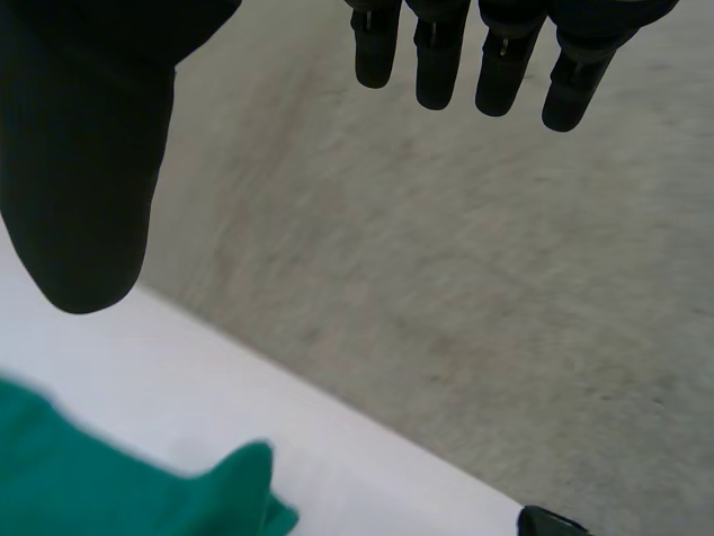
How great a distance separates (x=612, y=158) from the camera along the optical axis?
62.3cm

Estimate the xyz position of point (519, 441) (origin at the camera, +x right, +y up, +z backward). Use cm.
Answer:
(25.0, -26.8, -68.3)

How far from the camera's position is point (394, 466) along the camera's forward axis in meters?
0.60

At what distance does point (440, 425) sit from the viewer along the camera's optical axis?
696 millimetres

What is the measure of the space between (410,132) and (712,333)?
0.52m

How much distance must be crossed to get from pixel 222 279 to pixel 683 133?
707mm

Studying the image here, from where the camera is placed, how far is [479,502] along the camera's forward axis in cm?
62.7

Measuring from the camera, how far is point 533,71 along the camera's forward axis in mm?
626

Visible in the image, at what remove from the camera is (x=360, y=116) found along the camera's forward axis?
666mm

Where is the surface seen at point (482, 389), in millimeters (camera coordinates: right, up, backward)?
(192, -186, -682)

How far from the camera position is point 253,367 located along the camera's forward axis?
0.67 metres

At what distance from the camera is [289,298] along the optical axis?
2.322ft

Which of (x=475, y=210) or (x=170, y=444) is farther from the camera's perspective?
(x=475, y=210)

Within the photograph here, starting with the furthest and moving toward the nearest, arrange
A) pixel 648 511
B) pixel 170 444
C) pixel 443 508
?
pixel 648 511, pixel 443 508, pixel 170 444

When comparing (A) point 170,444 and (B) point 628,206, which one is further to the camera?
(B) point 628,206

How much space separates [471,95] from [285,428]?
20.72 inches

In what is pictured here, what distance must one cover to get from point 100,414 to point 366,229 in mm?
420

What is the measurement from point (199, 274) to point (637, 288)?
667 mm

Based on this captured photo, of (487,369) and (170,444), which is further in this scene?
(487,369)

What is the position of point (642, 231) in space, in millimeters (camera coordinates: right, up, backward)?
(406, 52, -628)

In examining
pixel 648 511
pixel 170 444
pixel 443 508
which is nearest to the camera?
pixel 170 444

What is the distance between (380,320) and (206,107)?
1.418 ft

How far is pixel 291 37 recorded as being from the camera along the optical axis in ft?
2.19
